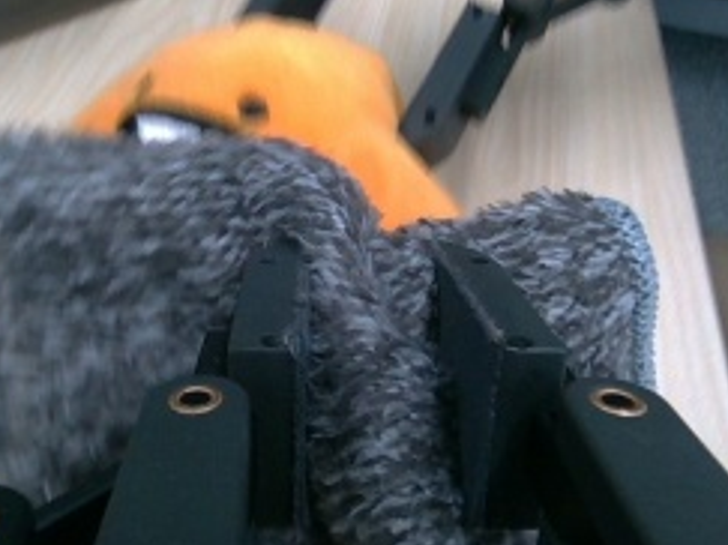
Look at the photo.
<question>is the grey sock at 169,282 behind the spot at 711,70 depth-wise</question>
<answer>no</answer>
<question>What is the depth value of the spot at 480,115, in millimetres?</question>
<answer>about 160 millimetres</answer>
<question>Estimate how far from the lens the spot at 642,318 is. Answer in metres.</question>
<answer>about 0.11 metres</answer>
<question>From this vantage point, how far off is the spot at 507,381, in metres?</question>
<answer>about 0.08 metres</answer>
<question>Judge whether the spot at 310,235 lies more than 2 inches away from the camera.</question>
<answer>yes</answer>
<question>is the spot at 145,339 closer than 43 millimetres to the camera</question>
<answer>no</answer>
